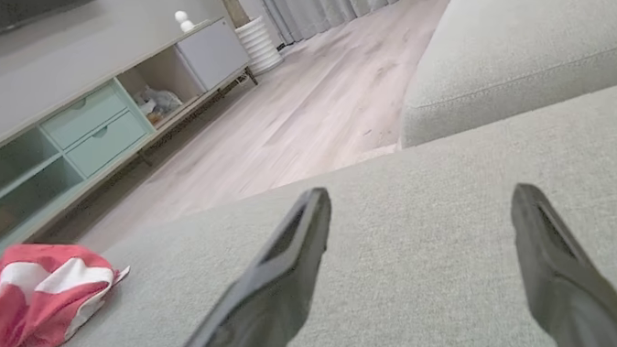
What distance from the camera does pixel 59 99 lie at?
2.641 metres

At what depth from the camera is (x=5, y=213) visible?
224.6 centimetres

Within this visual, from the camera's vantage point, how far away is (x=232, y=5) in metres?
3.487

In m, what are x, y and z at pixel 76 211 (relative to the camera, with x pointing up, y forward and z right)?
(-0.194, 2.677, -1.181)

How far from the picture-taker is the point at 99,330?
45.5 centimetres

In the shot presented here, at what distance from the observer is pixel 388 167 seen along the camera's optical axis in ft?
1.389

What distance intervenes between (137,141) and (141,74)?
2.349ft

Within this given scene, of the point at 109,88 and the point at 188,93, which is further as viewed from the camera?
the point at 188,93

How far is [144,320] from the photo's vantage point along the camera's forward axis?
41.9 centimetres

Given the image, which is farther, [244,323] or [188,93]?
[188,93]

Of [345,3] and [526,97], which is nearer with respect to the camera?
[526,97]

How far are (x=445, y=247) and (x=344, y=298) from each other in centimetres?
7.4

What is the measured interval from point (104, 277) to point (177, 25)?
3149 mm

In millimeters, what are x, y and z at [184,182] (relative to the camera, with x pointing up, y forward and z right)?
(-39, 2154, -525)

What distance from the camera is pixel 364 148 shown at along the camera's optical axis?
4.843 ft

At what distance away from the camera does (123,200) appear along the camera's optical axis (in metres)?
2.414

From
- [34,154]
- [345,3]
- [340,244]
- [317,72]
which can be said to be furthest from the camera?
[345,3]

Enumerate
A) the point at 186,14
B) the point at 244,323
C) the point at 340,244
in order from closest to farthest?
the point at 244,323, the point at 340,244, the point at 186,14

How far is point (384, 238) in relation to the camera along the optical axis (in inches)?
12.90

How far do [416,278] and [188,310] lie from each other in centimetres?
20.1

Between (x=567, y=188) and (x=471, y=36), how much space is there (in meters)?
0.490

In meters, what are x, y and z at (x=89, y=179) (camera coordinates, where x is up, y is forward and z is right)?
(-0.027, 2.263, -0.948)

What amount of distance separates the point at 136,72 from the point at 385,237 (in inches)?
116.61
